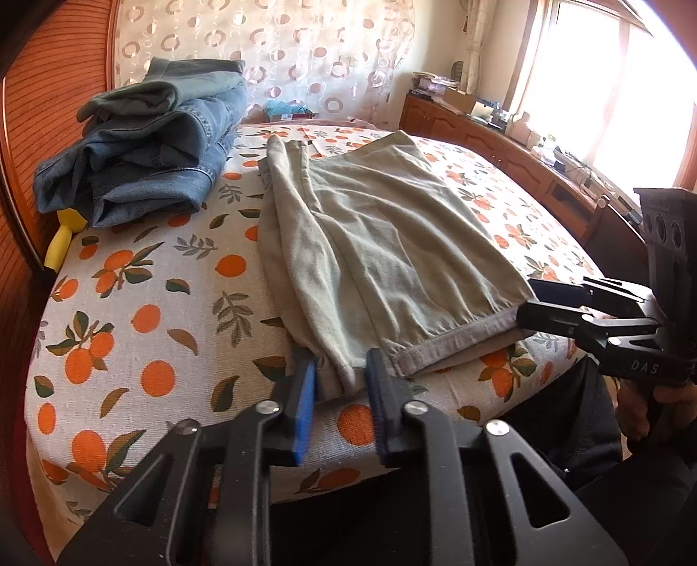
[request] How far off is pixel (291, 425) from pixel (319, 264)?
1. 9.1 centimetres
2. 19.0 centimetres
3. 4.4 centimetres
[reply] 1
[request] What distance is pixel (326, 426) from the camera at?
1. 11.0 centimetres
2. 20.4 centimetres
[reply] 1
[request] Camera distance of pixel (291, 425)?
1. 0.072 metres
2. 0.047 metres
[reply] 1
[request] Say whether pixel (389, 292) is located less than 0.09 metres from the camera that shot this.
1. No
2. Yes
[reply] 1
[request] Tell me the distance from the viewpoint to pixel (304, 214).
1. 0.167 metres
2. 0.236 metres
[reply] 1
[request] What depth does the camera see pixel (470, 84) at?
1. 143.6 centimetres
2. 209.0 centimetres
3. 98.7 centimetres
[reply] 1
